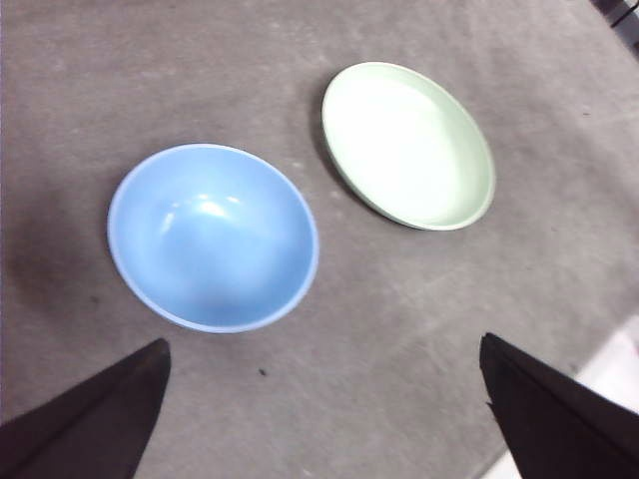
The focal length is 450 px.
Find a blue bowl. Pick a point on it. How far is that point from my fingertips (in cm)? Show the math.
Where the fingertips would meet: pixel (330, 348), depth ≈ 12.3 cm
Blue bowl: pixel (214, 243), depth ≈ 34.8 cm
Forward = object depth − fingertip depth = 34.8 − 12.3 = 22.5 cm
Right of the fingertips ≈ -8.7 cm
Down from the fingertips ≈ -2.7 cm
Total distance = √(forward² + right² + down²) = √(22.5² + (-8.7)² + (-2.7)²) = 24.3 cm
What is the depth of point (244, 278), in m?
0.34
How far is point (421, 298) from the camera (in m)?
0.42
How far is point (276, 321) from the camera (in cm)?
35.2
